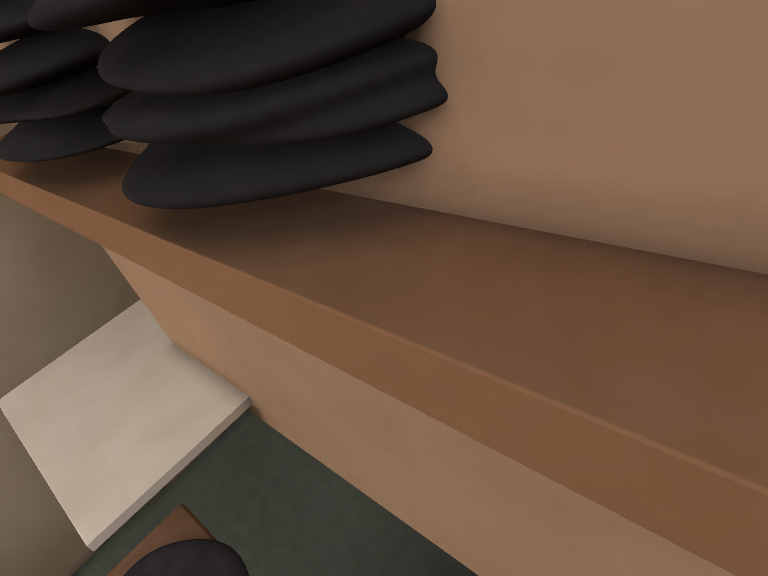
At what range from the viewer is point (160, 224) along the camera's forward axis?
444 millimetres

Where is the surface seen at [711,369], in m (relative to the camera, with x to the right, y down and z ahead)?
(0.120, 0.030, 0.193)

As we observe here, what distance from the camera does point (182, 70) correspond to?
27.2 centimetres

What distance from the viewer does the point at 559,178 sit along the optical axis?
10.18 inches

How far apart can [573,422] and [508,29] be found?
0.17 meters

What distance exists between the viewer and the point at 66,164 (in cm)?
68.8

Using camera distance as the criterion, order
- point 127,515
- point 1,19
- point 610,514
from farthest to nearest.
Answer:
point 127,515 → point 1,19 → point 610,514

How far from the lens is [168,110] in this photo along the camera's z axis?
300 mm

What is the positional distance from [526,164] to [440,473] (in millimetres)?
457

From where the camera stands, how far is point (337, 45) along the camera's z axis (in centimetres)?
24.3

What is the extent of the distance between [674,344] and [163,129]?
275mm

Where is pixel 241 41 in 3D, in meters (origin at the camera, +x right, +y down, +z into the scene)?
(-0.070, -0.121, 0.259)

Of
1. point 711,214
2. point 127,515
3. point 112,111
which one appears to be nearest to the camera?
point 711,214

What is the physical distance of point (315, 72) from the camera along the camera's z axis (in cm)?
26.5

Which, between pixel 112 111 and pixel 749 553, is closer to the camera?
pixel 749 553

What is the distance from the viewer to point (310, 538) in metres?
1.77

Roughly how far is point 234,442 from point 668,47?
7.387 feet

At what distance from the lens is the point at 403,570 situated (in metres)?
1.60

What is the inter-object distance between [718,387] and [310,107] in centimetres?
21.6

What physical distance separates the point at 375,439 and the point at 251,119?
1.733 ft

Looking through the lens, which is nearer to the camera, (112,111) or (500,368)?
(500,368)

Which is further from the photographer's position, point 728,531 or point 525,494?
point 525,494

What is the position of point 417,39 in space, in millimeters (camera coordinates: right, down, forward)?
(17, -124, 263)
